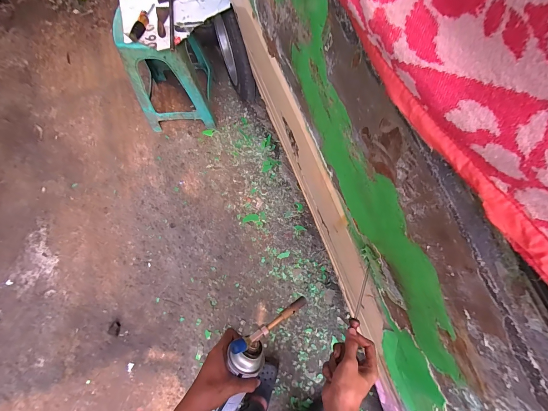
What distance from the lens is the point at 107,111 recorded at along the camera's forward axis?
1.36m

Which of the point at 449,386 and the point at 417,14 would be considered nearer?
the point at 417,14

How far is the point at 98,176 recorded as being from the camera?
1275 millimetres

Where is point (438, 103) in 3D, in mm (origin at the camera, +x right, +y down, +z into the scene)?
(158, -98, 259)

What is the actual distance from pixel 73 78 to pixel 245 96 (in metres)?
0.99

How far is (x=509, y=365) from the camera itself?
286 mm

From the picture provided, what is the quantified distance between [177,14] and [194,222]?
805 millimetres

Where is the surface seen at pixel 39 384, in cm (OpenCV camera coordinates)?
(-93.5, 71.3, 103.0)

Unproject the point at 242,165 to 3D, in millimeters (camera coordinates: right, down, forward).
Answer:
(-155, -195, 1299)

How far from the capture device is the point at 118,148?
4.294 feet

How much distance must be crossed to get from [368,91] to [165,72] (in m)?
1.35

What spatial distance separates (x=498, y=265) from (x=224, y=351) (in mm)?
396

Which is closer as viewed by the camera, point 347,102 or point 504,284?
point 504,284

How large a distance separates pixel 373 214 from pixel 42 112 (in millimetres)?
1723

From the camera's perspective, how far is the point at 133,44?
922mm

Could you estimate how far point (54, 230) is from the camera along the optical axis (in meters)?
1.24

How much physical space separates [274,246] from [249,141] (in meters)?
0.55

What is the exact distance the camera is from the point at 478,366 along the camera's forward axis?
331mm

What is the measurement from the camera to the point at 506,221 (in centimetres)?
23.8

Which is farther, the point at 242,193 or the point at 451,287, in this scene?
the point at 242,193

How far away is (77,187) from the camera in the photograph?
1237 millimetres

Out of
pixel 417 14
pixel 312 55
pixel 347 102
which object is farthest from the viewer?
pixel 312 55

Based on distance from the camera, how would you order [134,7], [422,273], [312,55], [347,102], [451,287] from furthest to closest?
[134,7] → [312,55] → [347,102] → [422,273] → [451,287]
